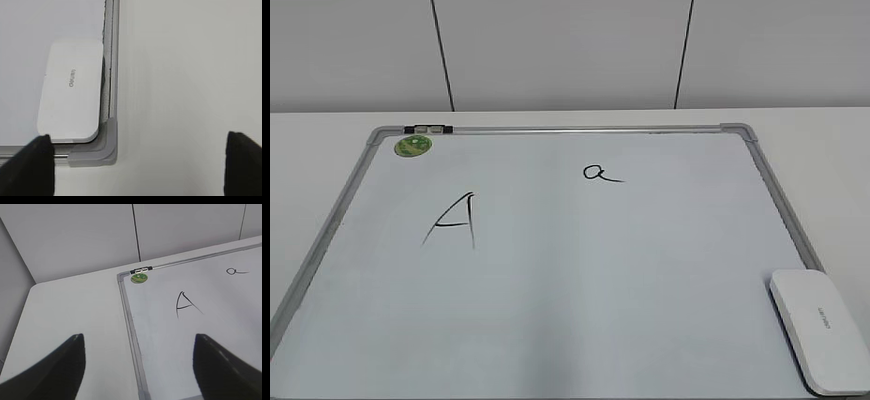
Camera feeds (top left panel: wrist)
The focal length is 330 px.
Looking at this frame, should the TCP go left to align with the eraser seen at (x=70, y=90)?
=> yes
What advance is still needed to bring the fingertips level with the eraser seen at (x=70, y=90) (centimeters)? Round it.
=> Roughly 21 centimeters.
